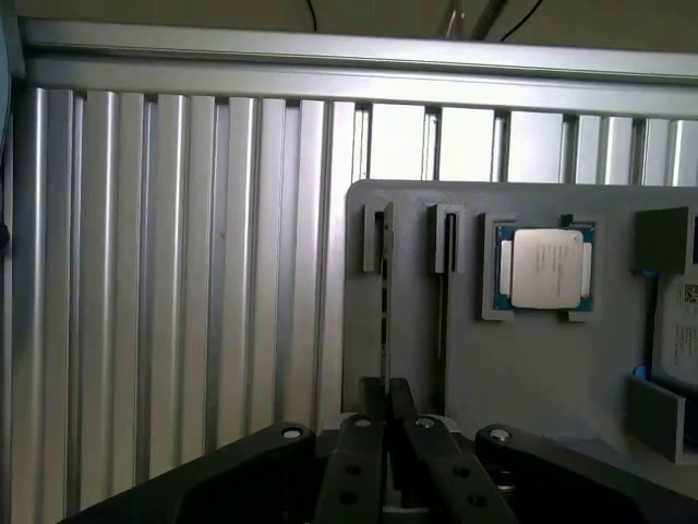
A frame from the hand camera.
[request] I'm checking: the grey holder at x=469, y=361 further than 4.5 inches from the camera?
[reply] Yes.
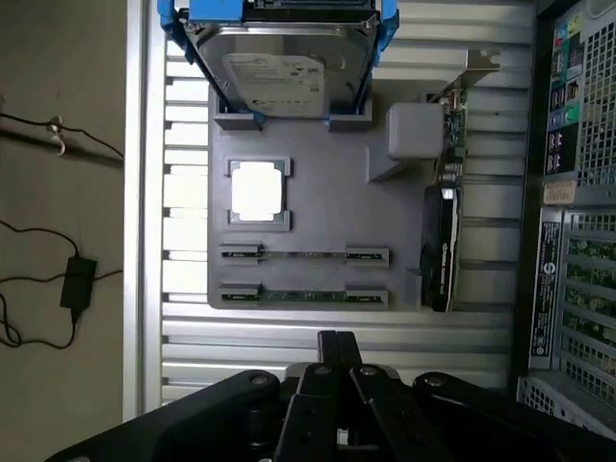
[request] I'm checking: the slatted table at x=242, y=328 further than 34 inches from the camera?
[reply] No.
